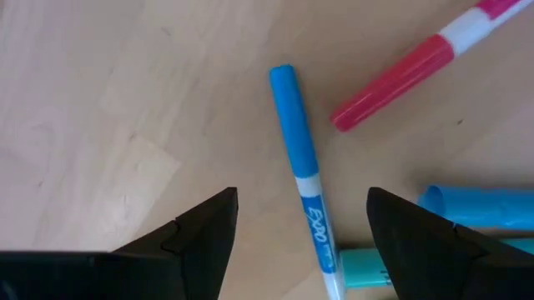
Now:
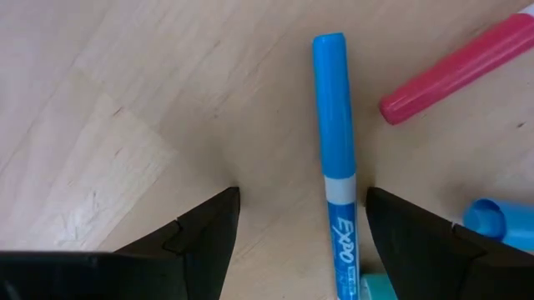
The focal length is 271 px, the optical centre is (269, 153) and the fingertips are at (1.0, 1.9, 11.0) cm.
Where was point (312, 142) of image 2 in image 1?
[284, 149]
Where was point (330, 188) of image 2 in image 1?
[300, 185]
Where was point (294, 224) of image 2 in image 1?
[279, 212]
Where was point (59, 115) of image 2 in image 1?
[90, 141]
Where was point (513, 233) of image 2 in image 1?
[454, 212]
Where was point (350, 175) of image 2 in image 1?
[313, 174]
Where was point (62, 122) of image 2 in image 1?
[94, 147]
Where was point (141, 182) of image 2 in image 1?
[156, 187]
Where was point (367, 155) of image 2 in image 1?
[330, 156]
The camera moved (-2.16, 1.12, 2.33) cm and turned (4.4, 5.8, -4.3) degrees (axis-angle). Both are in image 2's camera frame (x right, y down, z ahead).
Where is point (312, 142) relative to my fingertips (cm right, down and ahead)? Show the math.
In image 1: (284, 149)
Lens distortion: small
With the camera's turn undone = (284, 149) rotated by (-4.4, -5.8, 4.3) degrees = (256, 170)
Shift in x = 256 - 312 = -56 px
Pixels from centre = 256 - 269 = -13 px
Depth = (focal length × move right - pixels from centre × move ahead) / shift = (271 × (-2.16) - (-13) × 2.33) / (-56) = (-585.36 - (-30.29)) / (-56) = -555.07 / (-56) = 9.9 cm
Right of the camera = (x - centre x) × depth / focal length = (312 - 269) × 9.9 / 271 = 1.6 cm
Down from the camera = (y - centre y) × depth / focal length = (142 - 153) × 9.9 / 271 = -0.4 cm
From the fingertips = (right, down, depth) - fingertips = (1.6, -0.4, 9.9) - (1.0, 1.9, 11.0) = (0.6, -2.3, -1.1) cm
Between the fingers? no
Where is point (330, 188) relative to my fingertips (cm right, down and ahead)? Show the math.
In image 1: (300, 185)
Lens distortion: small
With the camera's turn undone = (300, 185) rotated by (-4.4, -5.8, 4.3) degrees = (269, 207)
Shift in x = 269 - 330 = -61 px
Pixels from centre = 269 - 269 = 0 px
Depth = (focal length × move right - pixels from centre × move ahead) / shift = (271 × (-2.16) - 0 × 2.33) / (-61) = (-585.36 - 0) / (-61) = -585.36 / (-61) = 9.6 cm
Right of the camera = (x - centre x) × depth / focal length = (330 - 269) × 9.6 / 271 = 2.2 cm
Down from the camera = (y - centre y) × depth / focal length = (188 - 153) × 9.6 / 271 = 1.2 cm
From the fingertips = (right, down, depth) - fingertips = (2.2, 1.2, 9.6) - (1.0, 1.9, 11.0) = (1.2, -0.7, -1.4) cm
Between the fingers? maybe
